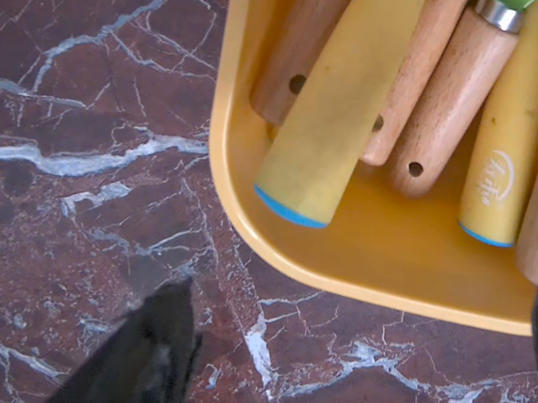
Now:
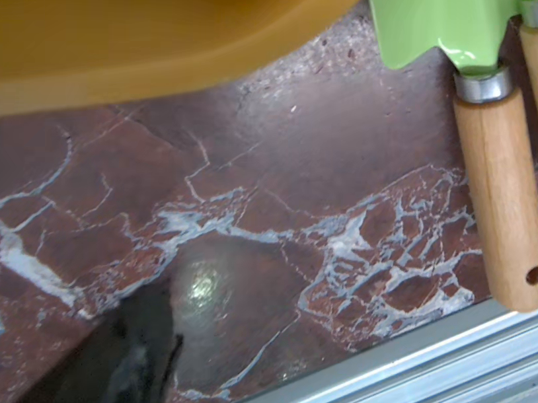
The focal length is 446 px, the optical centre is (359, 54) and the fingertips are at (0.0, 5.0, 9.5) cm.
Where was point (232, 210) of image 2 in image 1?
[399, 356]
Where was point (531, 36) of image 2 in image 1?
out of view
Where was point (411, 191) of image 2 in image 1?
[517, 386]
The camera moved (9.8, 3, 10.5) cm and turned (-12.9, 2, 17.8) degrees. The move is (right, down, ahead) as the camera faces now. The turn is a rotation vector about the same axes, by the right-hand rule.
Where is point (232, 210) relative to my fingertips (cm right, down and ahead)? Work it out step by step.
In image 1: (399, 356)
Lens distortion: small
Without the rotation = (399, 356) rotated by (12.9, -2, -17.8) degrees = (446, 207)
Parallax in x = 446 - 232 = 214 px
Pixels from centre = 446 - 359 = 87 px
Depth = (focal length * move right - pixels from centre * move ahead) / parallax = (446 * 9.8 - 87 * 10.5) / 214 = (4370.8 - 913.5) / 214 = 3457.3 / 214 = 16.2 cm
Right of the camera ~ -4.6 cm
Down from the camera ~ 5.3 cm
From the fingertips = (right, down, depth) - fingertips = (-4.6, 5.3, 16.2) - (0.0, 5.0, 9.5) = (-4.6, 0.3, 6.7) cm
Would closing now pinch that exact spot? no
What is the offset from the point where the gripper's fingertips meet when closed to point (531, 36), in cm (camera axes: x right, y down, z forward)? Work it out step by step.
In image 1: out of view, so can't triangulate
Depth by eye ~ 13.1 cm
Right of the camera = (x - centre x) * depth / focal length = (531 - 359) * 13.1 / 446 = 5.1 cm
Down from the camera = (y - centre y) * depth / focal length = (36 - 54) * 13.1 / 446 = -0.5 cm
From the fingertips = (right, down, depth) - fingertips = (5.1, -0.5, 13.1) - (0.0, 5.0, 9.5) = (5.1, -5.5, 3.6) cm
Would closing now pinch that exact spot? no
